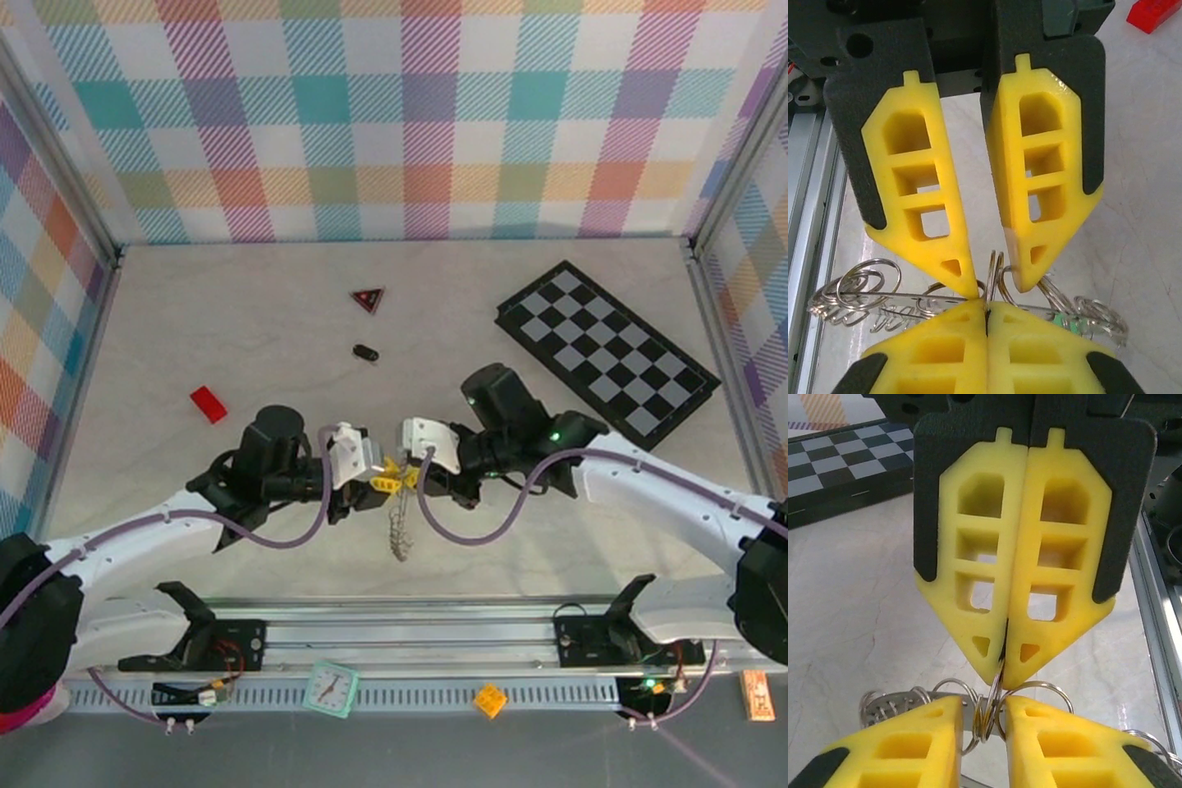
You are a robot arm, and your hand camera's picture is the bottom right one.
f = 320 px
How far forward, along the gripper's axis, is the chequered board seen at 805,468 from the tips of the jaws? ~381 millimeters
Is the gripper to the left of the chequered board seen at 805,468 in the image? No
